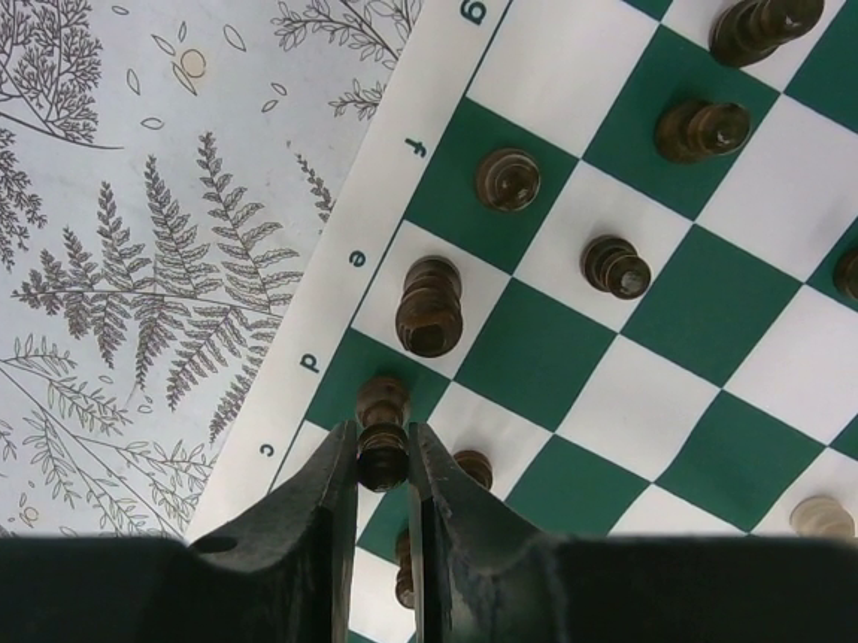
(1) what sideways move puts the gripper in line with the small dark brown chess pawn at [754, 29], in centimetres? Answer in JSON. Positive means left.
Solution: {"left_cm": -8.8}
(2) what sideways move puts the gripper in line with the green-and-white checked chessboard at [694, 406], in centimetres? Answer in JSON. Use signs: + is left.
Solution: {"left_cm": -9.8}
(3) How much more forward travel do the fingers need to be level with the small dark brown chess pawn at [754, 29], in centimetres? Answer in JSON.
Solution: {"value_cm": 6.5}
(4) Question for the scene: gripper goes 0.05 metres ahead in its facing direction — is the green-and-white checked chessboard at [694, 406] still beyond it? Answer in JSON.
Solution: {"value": false}
